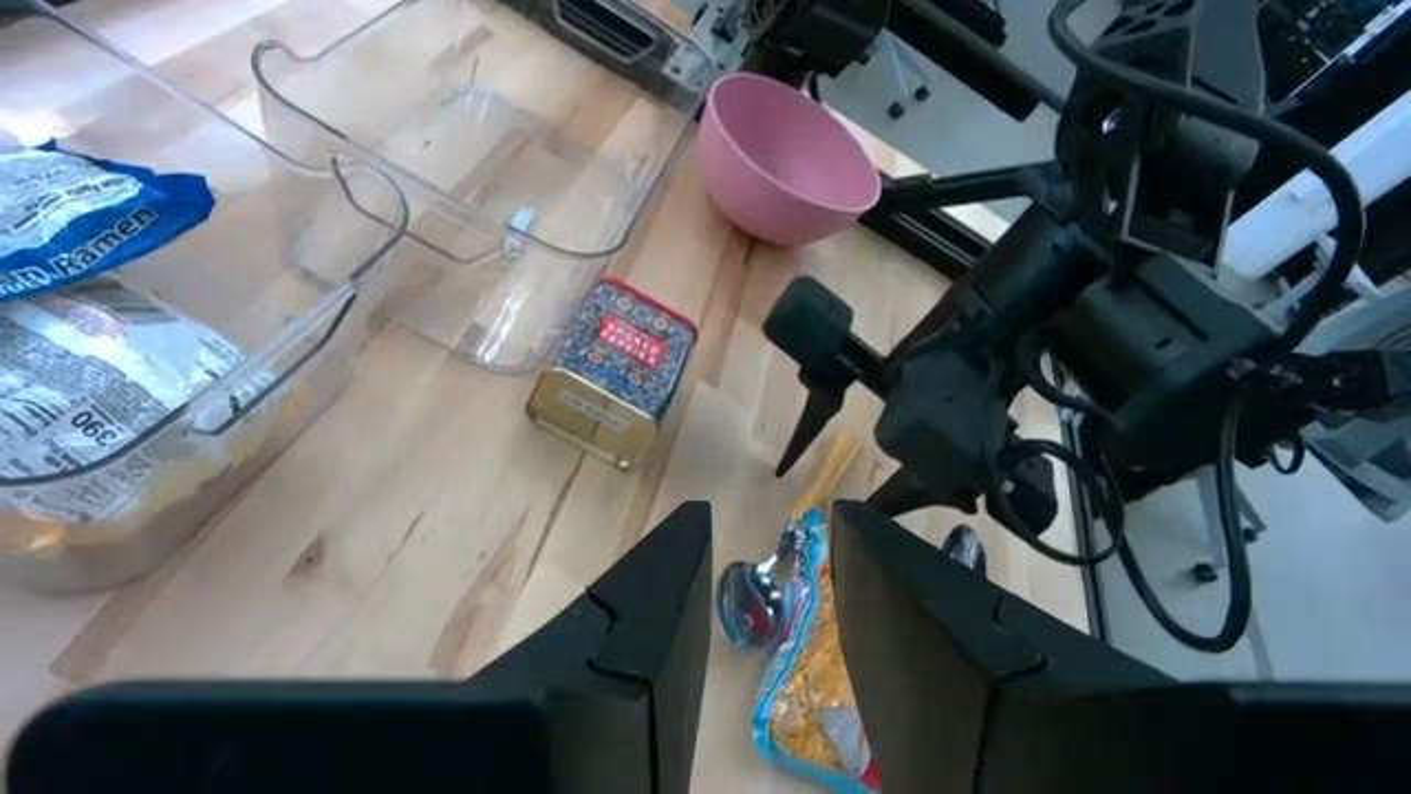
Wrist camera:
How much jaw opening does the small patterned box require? approx. 6 cm
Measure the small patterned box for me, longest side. approx. 9 cm
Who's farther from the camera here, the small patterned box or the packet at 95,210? the small patterned box
